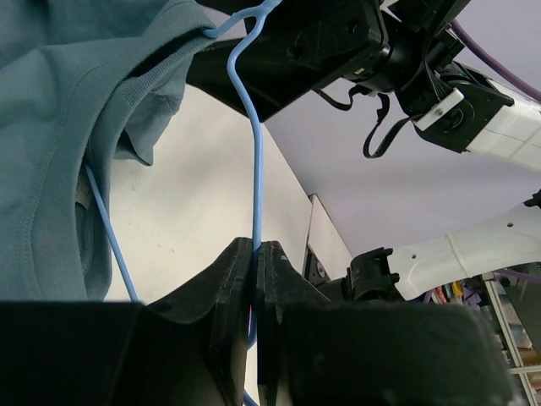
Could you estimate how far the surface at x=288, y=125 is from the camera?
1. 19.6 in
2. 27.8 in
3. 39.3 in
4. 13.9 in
2.
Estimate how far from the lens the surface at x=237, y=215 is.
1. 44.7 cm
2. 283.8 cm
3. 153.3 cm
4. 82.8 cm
1.
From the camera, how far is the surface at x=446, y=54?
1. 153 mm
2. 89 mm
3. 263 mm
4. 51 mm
3.
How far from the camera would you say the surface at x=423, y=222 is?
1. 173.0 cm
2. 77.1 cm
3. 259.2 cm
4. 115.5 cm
2.
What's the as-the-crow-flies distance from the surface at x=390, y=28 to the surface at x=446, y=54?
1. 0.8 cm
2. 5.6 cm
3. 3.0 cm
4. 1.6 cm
2.
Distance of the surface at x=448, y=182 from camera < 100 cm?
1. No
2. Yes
2.
